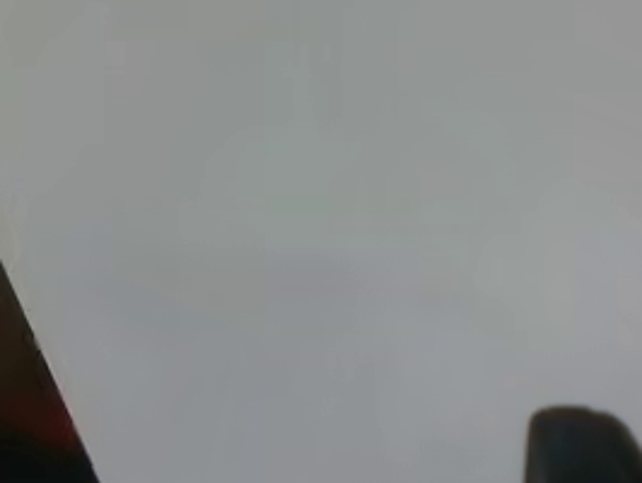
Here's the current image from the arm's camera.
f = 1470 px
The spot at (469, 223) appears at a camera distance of 48.6 centimetres.
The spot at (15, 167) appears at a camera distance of 57.2 centimetres.
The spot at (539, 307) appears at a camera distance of 48.1 centimetres.
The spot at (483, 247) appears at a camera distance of 48.6 centimetres.
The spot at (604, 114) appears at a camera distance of 45.6 centimetres.
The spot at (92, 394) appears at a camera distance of 57.8 centimetres.
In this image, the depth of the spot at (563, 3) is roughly 45.4 centimetres.
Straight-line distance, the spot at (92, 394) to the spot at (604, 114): 23.6 centimetres.
